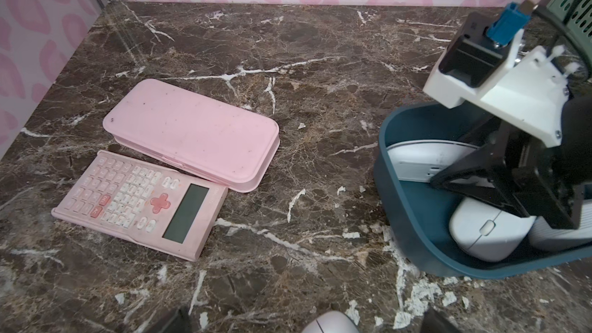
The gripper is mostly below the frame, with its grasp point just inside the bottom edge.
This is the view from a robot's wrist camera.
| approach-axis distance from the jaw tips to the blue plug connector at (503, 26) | 0.11 metres |
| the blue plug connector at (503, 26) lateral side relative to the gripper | right |
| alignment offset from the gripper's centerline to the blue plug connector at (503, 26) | right: 0.12 metres, up: 0.10 metres |
